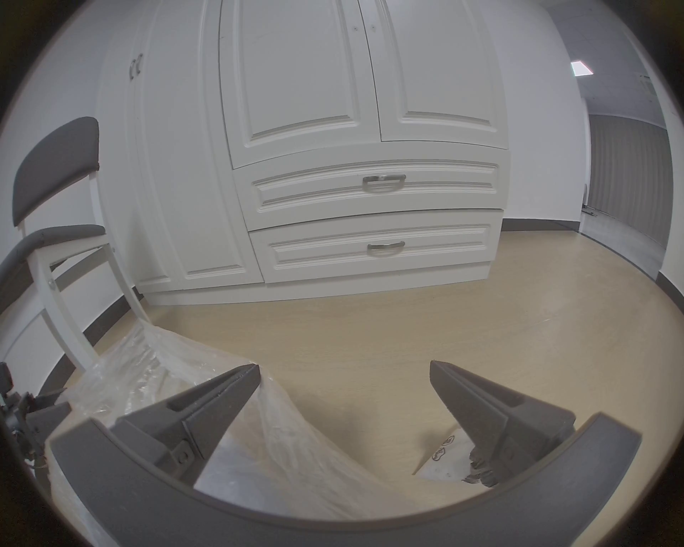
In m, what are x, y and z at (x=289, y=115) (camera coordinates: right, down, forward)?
(-0.130, -0.393, 0.361)

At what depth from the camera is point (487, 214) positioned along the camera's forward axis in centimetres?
46.1

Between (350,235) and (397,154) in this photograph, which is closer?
(397,154)

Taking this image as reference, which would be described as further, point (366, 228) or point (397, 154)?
point (366, 228)

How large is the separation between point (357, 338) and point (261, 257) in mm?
378

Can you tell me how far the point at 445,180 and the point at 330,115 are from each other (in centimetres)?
33.9

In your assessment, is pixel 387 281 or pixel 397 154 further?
pixel 387 281

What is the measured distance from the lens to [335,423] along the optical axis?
0.898 feet

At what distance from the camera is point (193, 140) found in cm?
36.7

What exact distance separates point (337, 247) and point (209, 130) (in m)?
0.510

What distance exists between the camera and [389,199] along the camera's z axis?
1.491 feet

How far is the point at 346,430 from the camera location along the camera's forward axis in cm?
26.2

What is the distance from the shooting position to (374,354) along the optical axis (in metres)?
0.402

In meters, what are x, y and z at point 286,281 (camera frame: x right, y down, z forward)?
(-0.184, 0.024, 0.605)

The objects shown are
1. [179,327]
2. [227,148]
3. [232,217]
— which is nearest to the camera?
[227,148]

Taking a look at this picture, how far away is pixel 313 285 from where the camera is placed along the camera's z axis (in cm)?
61.2

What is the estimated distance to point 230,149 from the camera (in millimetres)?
392

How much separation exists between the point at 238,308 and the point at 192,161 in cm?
52.0

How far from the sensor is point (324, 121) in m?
0.370

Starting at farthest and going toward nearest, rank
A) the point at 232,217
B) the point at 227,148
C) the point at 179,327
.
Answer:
the point at 179,327 → the point at 232,217 → the point at 227,148

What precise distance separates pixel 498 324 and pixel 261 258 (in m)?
0.721

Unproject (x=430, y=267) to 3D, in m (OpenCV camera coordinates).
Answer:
(0.286, -0.022, 0.563)
